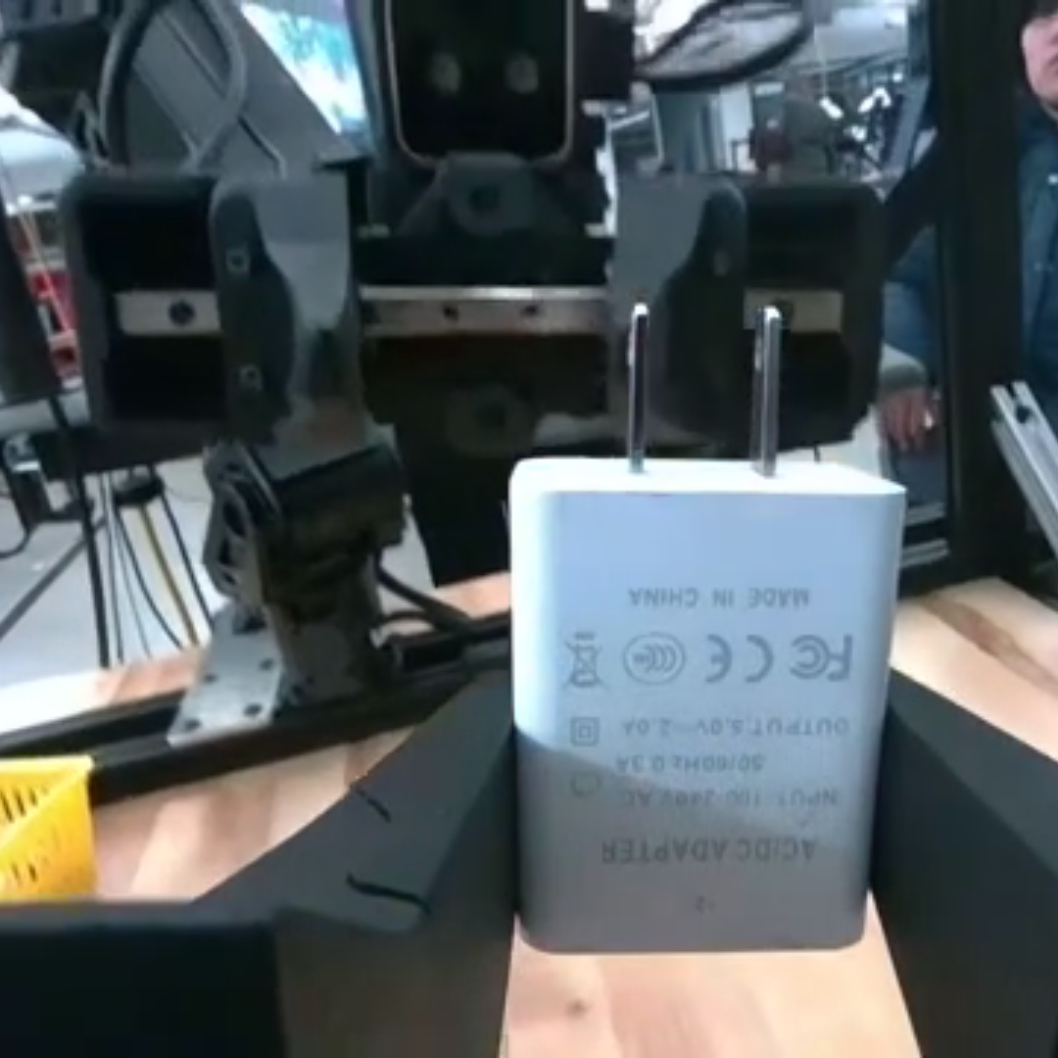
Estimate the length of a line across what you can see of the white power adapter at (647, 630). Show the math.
True size ~ 3.4 cm
Opposite edges: (512, 630), (889, 630)
Size in pixels = 889 - 512 = 377 px
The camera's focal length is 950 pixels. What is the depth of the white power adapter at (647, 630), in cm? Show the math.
Distance = focal length * true size / size in pixels = 950 * 3.4 / 377 = 8.6 cm
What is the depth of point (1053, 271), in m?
1.158
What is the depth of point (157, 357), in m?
0.223
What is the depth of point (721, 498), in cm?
8.2
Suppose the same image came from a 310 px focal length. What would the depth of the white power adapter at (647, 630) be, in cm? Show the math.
Distance = focal length * true size / size in pixels = 310 * 3.4 / 377 = 2.8 cm
